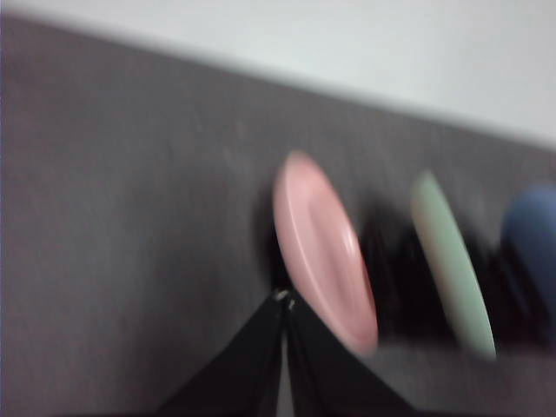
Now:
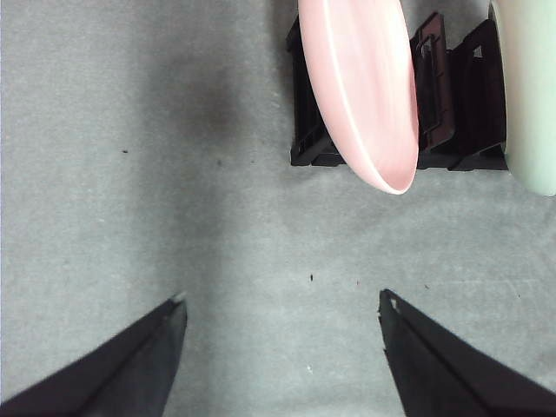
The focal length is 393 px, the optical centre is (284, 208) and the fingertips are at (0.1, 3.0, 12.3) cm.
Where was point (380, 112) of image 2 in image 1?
[341, 289]
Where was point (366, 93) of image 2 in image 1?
[327, 274]
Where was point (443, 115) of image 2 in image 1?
[391, 294]
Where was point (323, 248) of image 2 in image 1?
out of view
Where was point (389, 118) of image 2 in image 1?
[349, 295]
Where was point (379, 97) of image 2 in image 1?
[339, 279]
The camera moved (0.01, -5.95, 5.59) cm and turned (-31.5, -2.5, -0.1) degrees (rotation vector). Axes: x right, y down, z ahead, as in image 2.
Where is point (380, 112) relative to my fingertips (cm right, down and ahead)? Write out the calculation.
Match in image 1: (341, 289)
Lens distortion: small
Corrected for the turn = (341, 289) rotated by (31.5, 2.5, 0.1) degrees = (362, 66)
Disparity in y = 66 − 112 = -46 px
Pixels from centre = 66 − 208 = -142 px
Depth = (focal length × move down − pixels from centre × move ahead) / disparity = (393 × (-5.95) − (-142) × 5.59) / (-46) = (-2338.35 − (-793.78)) / (-46) = -1544.57 / (-46) = 33.6 cm
Right of the camera = (x − centre x) × depth / focal length = (380 − 284) × 33.6 / 393 = 8.2 cm
Down from the camera = (y − centre y) × depth / focal length = (112 − 208) × 33.6 / 393 = -8.2 cm
Offset = (right, down, depth) − fingertips = (8.2, -8.2, 33.6) − (0.1, 3.0, 12.3) = (8.1, -11.2, 21.3) cm
If I closed now, would that point be between the fingertips? no
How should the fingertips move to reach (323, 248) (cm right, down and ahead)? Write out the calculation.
Match in image 1: out of view, so can't triangulate
Depth ≈ 34.3 cm
Right of the camera = (x − centre x) × depth / focal length = (323 − 284) × 34.3 / 393 = 3.4 cm
Down from the camera = (y − centre y) × depth / focal length = (248 − 208) × 34.3 / 393 = 3.5 cm
Offset = (right, down, depth) − fingertips = (3.4, 3.5, 34.3) − (0.1, 3.0, 12.3) = (3.3, 0.5, 22.0) cm
If I closed now, would that point be between the fingertips? no
